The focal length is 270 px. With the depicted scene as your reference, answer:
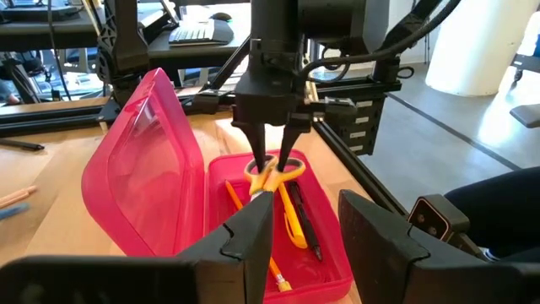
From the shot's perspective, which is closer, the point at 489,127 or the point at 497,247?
the point at 497,247

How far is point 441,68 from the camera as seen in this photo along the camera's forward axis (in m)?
3.06

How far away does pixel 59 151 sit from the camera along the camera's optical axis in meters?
0.48

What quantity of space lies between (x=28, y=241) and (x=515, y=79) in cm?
413.0

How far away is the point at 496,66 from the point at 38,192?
3692 mm

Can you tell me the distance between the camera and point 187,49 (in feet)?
2.75

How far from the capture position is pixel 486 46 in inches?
106.28

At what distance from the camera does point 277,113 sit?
0.26m

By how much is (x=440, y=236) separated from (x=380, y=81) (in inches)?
20.23

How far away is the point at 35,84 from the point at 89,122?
68.51 inches

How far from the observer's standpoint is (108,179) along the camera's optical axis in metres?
0.16

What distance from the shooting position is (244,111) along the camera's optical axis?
0.26 metres

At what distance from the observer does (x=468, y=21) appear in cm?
269.2

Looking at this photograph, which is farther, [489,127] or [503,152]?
[489,127]

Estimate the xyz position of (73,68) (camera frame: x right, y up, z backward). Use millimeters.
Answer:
(-1635, 708, -2224)

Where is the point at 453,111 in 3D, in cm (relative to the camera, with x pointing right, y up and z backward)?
(177.0, 42.9, -265.0)

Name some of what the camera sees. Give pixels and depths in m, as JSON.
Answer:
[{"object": "orange pencil", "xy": [275, 270], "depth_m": 0.273}, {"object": "black pen", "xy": [305, 228], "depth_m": 0.323}]

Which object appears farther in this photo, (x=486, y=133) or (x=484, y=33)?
(x=484, y=33)
